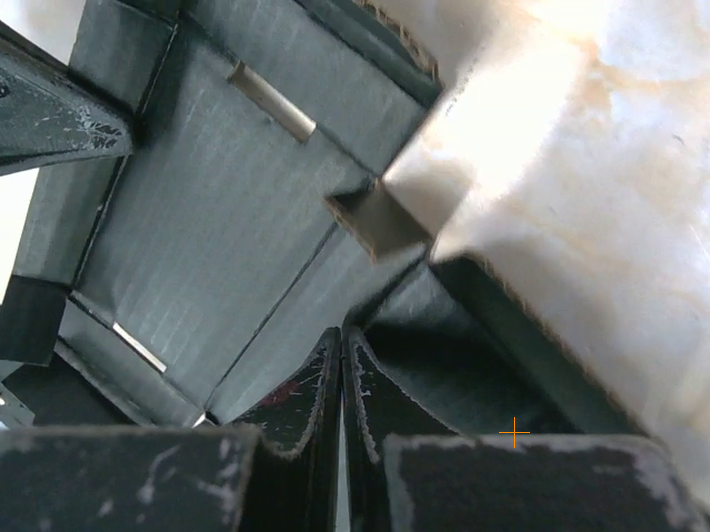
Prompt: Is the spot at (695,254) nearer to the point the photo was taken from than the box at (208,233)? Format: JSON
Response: {"answer": true}

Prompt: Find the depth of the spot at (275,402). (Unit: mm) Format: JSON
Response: {"answer_mm": 87}

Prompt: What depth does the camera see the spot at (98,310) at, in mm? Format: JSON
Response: {"answer_mm": 211}

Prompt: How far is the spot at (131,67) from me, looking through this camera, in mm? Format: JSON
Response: {"answer_mm": 147}

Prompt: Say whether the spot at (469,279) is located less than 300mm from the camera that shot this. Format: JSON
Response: {"answer": true}

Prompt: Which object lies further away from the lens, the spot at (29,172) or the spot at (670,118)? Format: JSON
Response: {"answer": "spot at (29,172)"}

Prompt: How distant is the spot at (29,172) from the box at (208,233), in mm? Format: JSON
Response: {"answer_mm": 137}

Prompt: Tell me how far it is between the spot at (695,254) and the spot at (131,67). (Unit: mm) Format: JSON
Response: {"answer_mm": 161}

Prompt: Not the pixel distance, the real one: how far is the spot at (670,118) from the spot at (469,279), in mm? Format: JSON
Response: {"answer_mm": 58}

